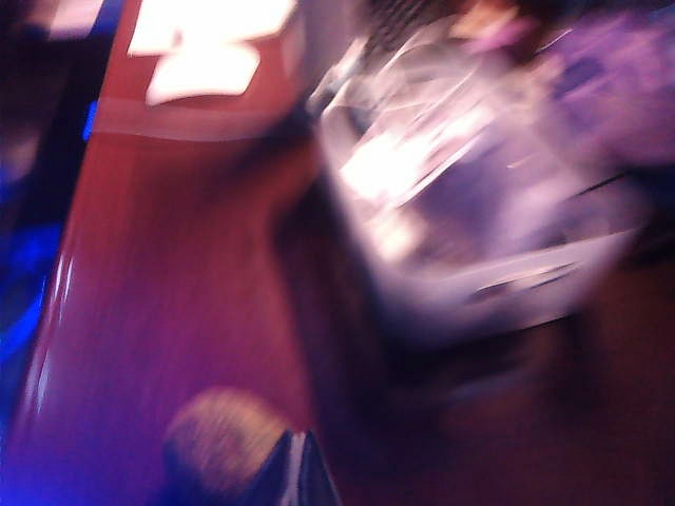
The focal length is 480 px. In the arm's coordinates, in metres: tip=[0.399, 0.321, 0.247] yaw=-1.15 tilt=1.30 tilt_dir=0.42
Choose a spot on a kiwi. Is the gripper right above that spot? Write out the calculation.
Kiwi: pixel (216, 443)
Going straight down, the gripper lands: below the picture
Gap right in the picture ~ -0.051 m
Gap up in the picture ~ 0.050 m
Picture right, in the arm's axes = (cos(yaw), sin(yaw)) = (cos(-1.15), sin(-1.15)) = (0.408, -0.913)
Picture up, in the arm's axes = (-sin(yaw), cos(yaw)) = (0.913, 0.408)
Move = gap right * picture right + gap up * picture up = -0.051 * (0.408, -0.913) + 0.050 * (0.913, 0.408) = (0.025, 0.067) m
New position = tip + move = (0.399, 0.321) + (0.025, 0.067) = (0.424, 0.388) m
Distance to move = sqrt(0.025**2 + 0.067**2) = 0.072 m
Lined up (within 0.02 m)? 0.072 >= 0.02, so no
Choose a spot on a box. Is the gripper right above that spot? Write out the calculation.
Box: pixel (475, 211)
Going straight down, the gripper lands: below the picture
Gap right in the picture ~ 0.085 m
Gap up in the picture ~ 0.180 m
Picture right, in the arm's axes = (cos(yaw), sin(yaw)) = (cos(-1.15), sin(-1.15)) = (0.408, -0.913)
Picture up, in the arm's axes = (-sin(yaw), cos(yaw)) = (0.913, 0.408)
Move = gap right * picture right + gap up * picture up = 0.085 * (0.408, -0.913) + 0.180 * (0.913, 0.408) = (0.199, -0.004) m
New position = tip + move = (0.399, 0.321) + (0.199, -0.004) = (0.598, 0.317) m
Distance to move = sqrt(0.199**2 + (-0.004)**2) = 0.199 m
Lined up (within 0.02 m)? 0.199 >= 0.02, so no
